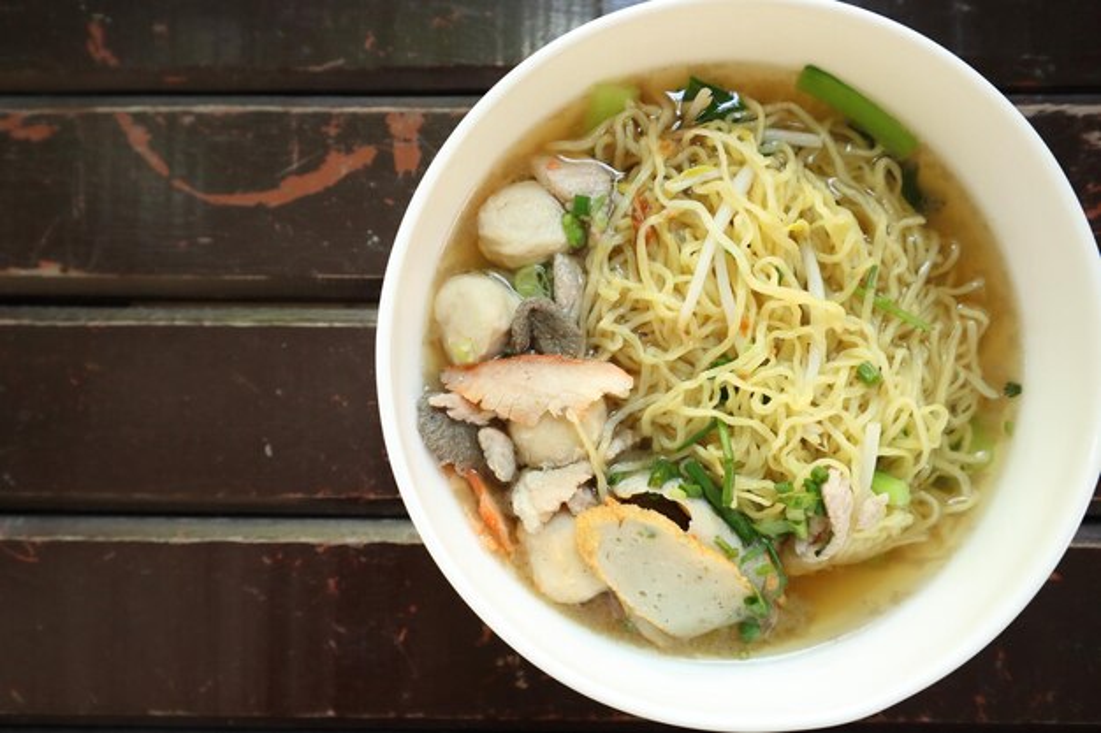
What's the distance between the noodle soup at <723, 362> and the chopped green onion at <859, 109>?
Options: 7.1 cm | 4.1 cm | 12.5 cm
7.1 cm
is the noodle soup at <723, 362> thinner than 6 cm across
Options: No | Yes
No
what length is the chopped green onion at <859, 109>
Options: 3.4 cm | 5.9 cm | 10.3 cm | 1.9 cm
3.4 cm
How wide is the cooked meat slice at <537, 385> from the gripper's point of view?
1.7 cm
